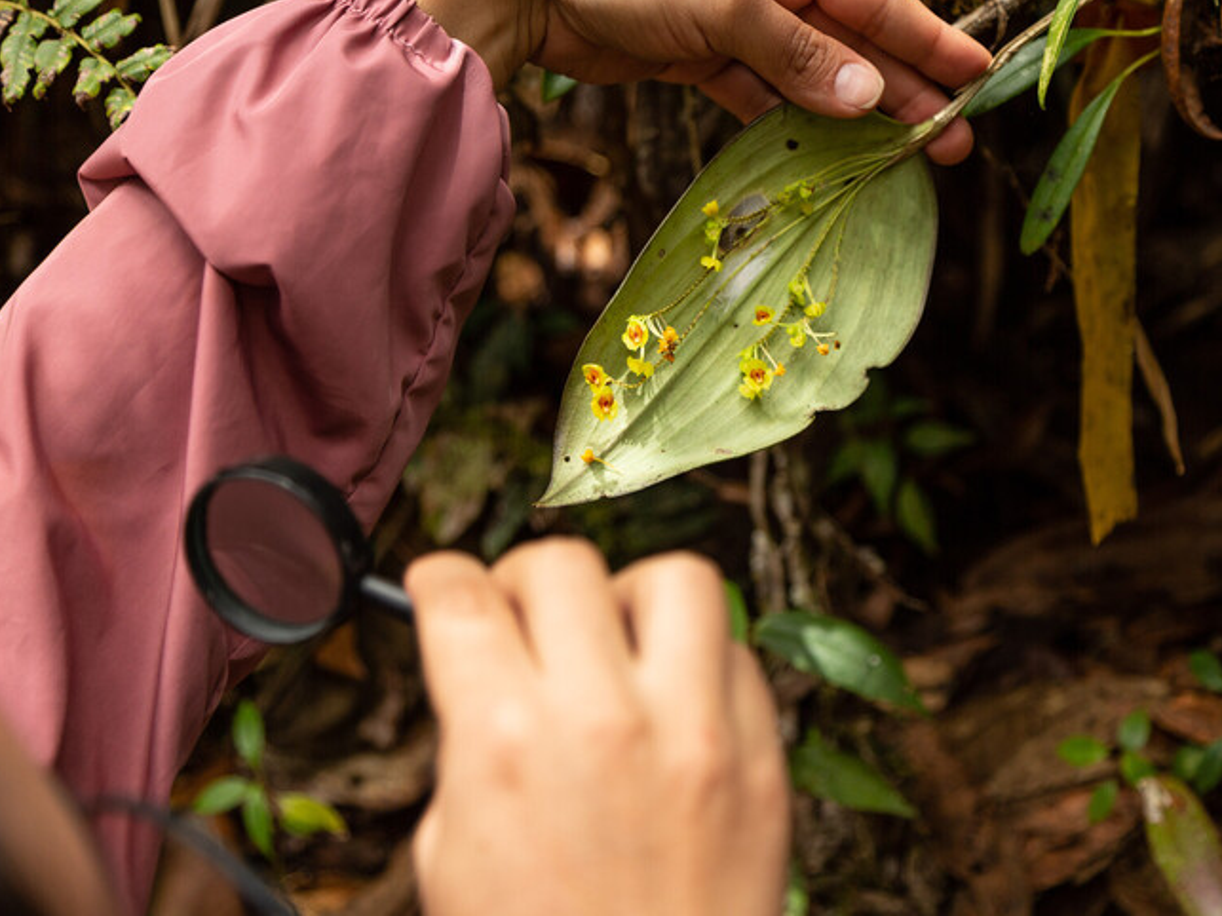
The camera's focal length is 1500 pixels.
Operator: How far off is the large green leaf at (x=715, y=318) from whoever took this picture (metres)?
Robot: Depth: 0.465 m.
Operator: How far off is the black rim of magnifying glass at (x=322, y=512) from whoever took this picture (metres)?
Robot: Depth: 0.301 m.
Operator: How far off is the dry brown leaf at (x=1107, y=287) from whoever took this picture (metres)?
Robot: Depth: 0.505 m.
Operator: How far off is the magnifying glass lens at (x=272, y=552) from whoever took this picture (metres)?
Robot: Depth: 0.331 m.
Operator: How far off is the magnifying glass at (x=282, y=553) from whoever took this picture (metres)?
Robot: Depth: 0.330 m.
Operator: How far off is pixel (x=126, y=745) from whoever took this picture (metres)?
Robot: Depth: 0.384 m.
